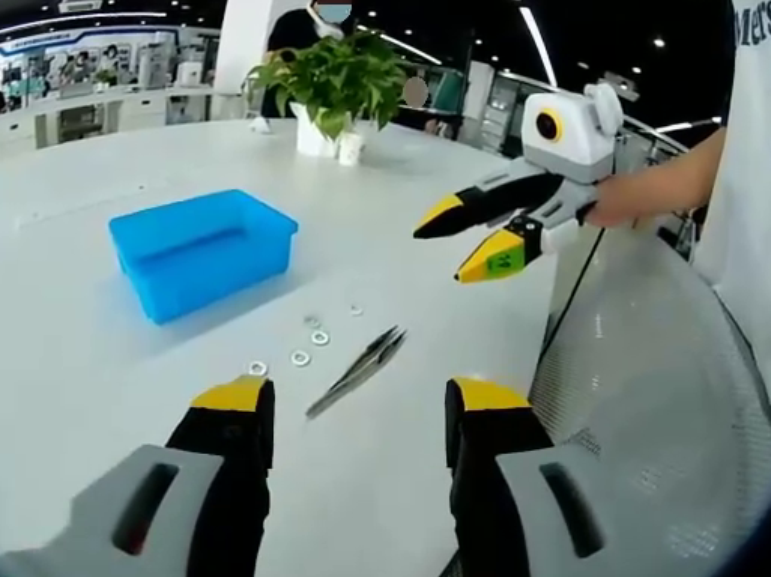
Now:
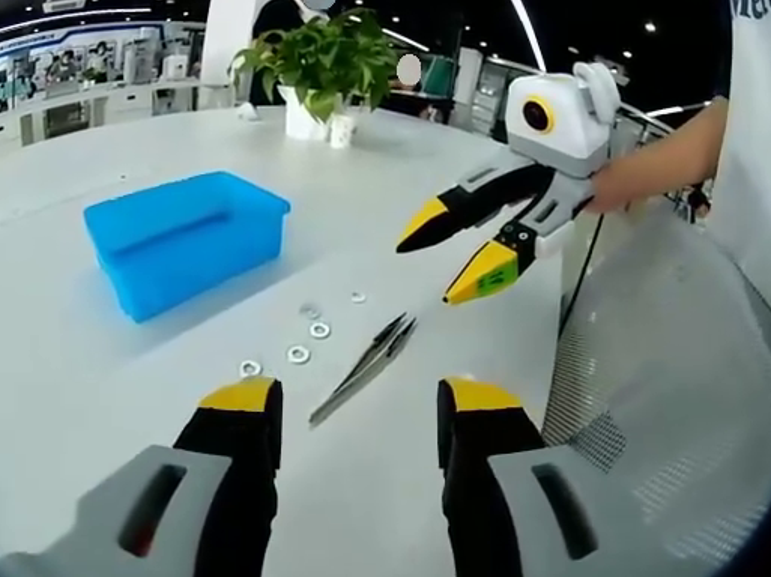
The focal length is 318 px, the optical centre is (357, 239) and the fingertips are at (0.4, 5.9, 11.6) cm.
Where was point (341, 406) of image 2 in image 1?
[337, 402]
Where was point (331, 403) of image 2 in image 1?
[327, 399]
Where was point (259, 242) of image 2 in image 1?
[268, 258]
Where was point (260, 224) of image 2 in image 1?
[270, 242]
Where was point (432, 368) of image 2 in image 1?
[418, 375]
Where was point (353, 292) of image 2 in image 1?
[352, 305]
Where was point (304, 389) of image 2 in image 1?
[302, 390]
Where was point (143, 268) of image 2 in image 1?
[164, 276]
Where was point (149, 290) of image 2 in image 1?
[169, 297]
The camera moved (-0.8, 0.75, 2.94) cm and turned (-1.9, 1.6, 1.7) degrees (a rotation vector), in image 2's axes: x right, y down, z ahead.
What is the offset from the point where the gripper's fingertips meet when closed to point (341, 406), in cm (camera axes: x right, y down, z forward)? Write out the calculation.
Match in image 1: (337, 402)
Lens distortion: too large to triangulate
Estimated depth: about 17.2 cm
Right of the camera: about -0.9 cm
Down from the camera: about 10.0 cm
Offset = (right, down, depth) - fingertips = (-0.9, 10.0, 17.2) - (0.4, 5.9, 11.6) = (-1.3, 4.1, 5.6) cm
Between the fingers? no
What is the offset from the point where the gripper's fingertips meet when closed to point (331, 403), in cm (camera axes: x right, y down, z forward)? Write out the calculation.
Match in image 1: (327, 399)
Lens distortion: too large to triangulate
Estimated depth: about 17.2 cm
Right of the camera: about -1.5 cm
Down from the camera: about 9.8 cm
Offset = (right, down, depth) - fingertips = (-1.5, 9.8, 17.2) - (0.4, 5.9, 11.6) = (-1.9, 3.9, 5.6) cm
Between the fingers? no
